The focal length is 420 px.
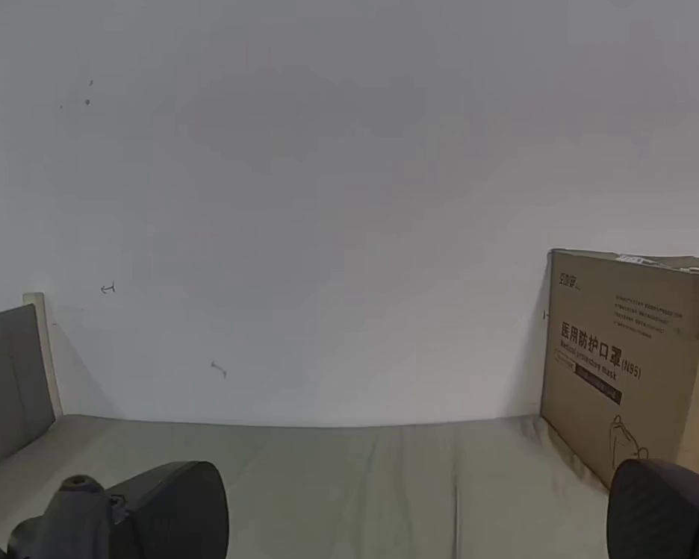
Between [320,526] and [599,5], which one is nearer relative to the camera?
[320,526]

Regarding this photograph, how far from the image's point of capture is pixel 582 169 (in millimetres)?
1046

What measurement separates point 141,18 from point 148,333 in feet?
3.013

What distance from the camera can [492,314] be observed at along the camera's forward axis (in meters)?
1.106

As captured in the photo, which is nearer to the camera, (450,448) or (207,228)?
(450,448)

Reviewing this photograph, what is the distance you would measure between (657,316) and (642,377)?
12.6 centimetres

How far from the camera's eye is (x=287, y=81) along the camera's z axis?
3.409ft

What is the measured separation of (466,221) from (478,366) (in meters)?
0.405

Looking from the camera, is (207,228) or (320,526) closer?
(320,526)

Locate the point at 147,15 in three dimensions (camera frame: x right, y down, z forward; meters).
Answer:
(-0.625, -0.765, 1.018)

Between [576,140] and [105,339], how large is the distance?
1479 mm

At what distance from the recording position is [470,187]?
1.064 m

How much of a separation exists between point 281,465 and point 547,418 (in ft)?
2.433

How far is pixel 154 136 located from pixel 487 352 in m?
1.098

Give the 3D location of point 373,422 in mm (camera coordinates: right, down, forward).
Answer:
(59, 400, 1146)

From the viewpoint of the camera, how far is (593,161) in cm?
104.1

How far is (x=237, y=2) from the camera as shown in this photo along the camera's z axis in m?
1.012

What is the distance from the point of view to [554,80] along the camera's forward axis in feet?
3.324

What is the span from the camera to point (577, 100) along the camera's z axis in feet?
3.339

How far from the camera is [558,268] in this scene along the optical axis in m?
1.058

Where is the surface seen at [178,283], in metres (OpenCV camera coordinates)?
(-0.468, 0.010, 1.111)
